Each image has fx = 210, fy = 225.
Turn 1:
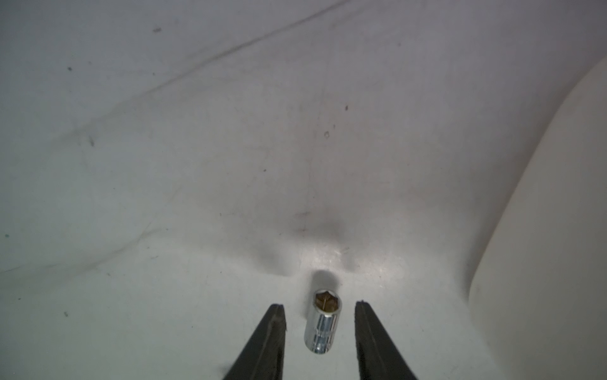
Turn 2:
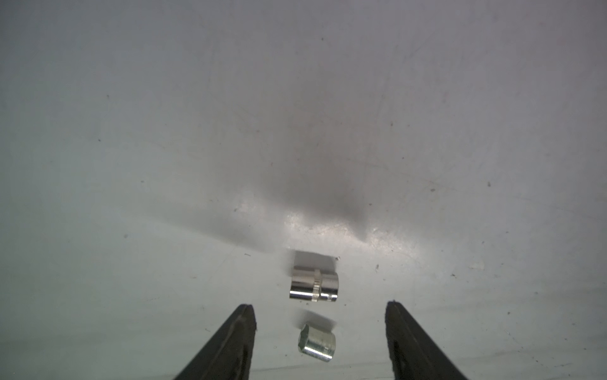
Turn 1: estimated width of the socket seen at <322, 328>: 1.6 centimetres
